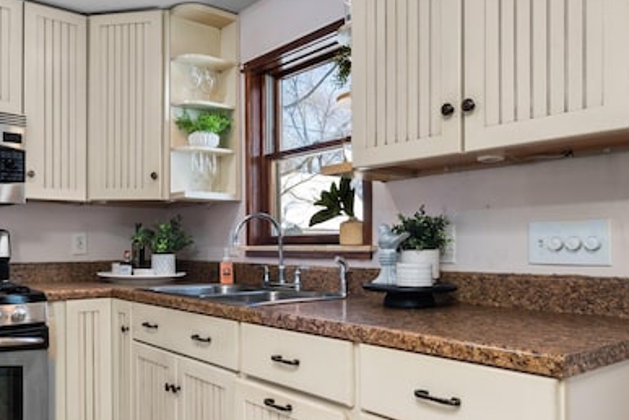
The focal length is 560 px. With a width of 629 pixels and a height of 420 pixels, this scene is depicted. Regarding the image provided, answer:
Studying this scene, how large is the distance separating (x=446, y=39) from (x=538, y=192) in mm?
511

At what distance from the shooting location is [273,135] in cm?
276

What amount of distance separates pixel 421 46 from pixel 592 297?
789mm

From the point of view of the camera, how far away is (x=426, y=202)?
6.38 ft

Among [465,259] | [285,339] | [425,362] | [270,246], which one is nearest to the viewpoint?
[425,362]

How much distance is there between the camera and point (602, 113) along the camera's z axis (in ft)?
4.07

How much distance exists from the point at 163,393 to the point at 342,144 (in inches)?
48.2

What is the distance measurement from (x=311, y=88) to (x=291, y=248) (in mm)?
743

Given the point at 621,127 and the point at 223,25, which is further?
the point at 223,25

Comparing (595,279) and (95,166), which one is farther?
(95,166)

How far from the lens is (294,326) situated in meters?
1.46

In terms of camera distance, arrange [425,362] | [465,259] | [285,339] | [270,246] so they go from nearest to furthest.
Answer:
[425,362] → [285,339] → [465,259] → [270,246]

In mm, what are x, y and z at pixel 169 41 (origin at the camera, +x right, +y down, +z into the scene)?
(-711, -818, 2703)

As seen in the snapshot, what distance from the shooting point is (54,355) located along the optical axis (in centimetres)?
220

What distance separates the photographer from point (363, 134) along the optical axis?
5.66 feet

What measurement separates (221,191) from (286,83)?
62cm

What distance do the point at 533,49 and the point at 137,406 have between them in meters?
1.86

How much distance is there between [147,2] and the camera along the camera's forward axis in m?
2.69

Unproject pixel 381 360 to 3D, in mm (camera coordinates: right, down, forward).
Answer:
(146, 337, 1249)

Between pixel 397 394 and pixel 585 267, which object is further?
pixel 585 267

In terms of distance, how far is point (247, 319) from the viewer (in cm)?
161

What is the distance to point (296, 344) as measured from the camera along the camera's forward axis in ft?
4.77

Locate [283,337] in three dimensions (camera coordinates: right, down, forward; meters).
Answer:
(-0.09, 0.35, 1.49)
